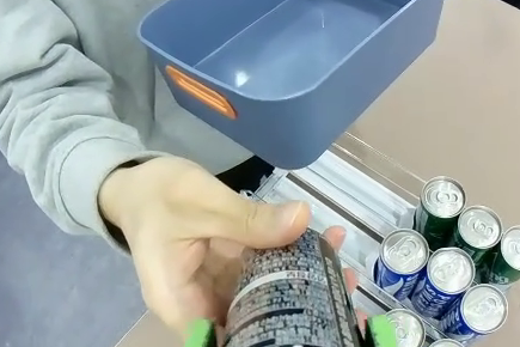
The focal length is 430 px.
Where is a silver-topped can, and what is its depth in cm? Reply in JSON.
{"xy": [442, 196], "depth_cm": 46.3}
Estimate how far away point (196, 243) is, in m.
0.202
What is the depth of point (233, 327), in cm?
12.8
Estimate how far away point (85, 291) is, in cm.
156.8
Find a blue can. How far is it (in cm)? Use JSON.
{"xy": [451, 271], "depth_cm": 42.4}
